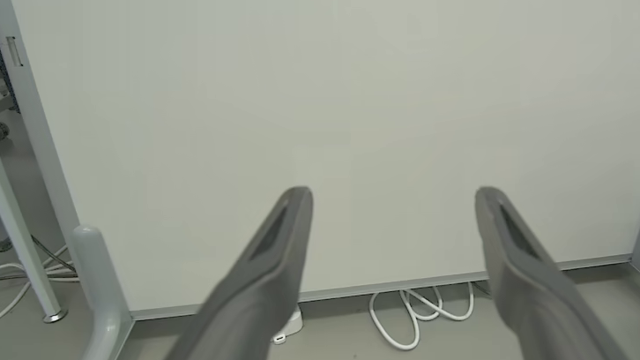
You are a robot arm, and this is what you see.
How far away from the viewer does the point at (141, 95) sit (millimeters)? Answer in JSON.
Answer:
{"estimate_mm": 602}
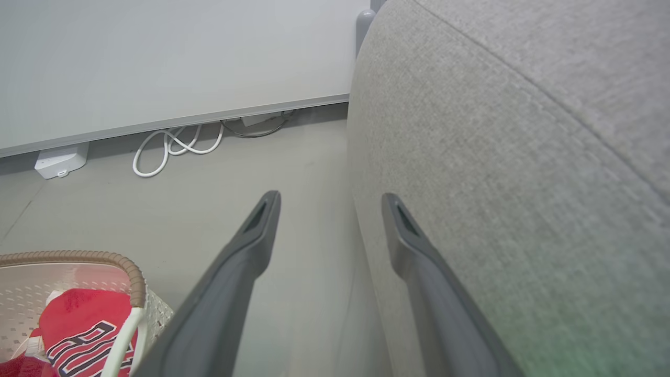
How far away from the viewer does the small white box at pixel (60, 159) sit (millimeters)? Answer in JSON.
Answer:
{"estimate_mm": 540}
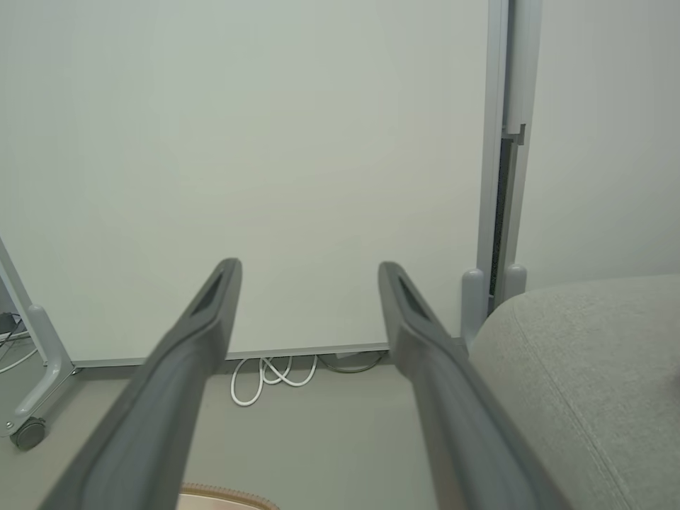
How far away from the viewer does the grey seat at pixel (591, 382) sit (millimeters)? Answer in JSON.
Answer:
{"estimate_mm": 290}
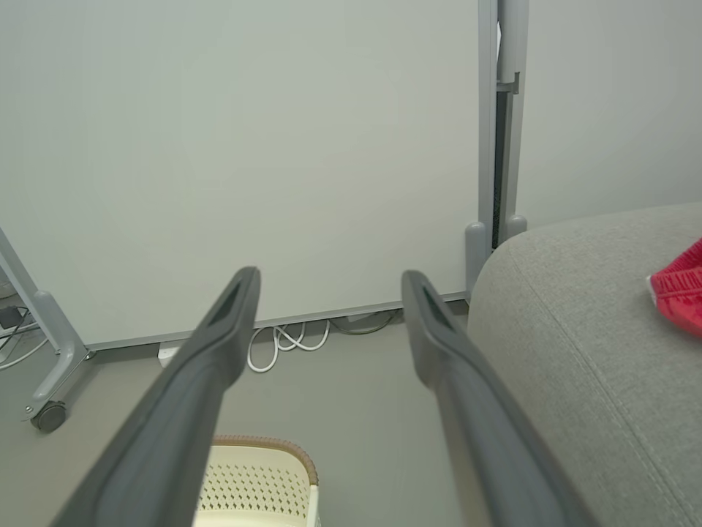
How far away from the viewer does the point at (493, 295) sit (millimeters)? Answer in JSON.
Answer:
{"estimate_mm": 420}
